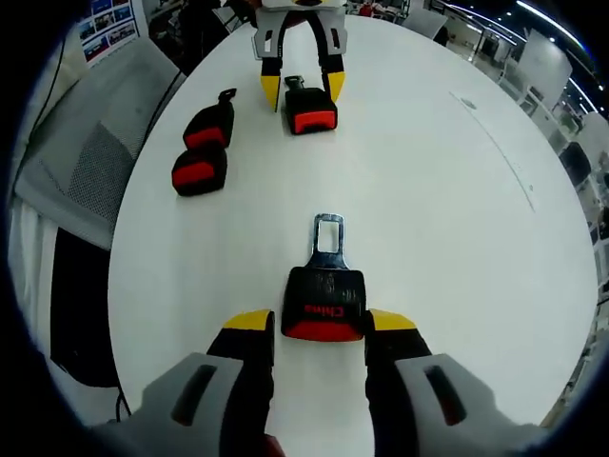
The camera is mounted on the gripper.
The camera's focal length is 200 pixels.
depth at point column 278, row 205 = 17.3 centimeters.
point column 346, row 394 to point column 310, row 234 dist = 13.1 centimeters.
camera depth of point column 391, row 69 = 32.6 centimeters.
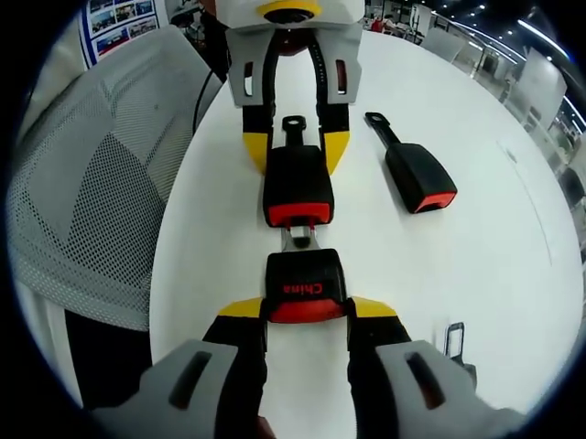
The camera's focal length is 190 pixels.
depth at point column 410, row 124 = 23.2 centimeters.
point column 410, row 124 to point column 302, row 343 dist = 30.7 centimeters.
camera depth of point column 419, row 248 = 14.4 centimeters.
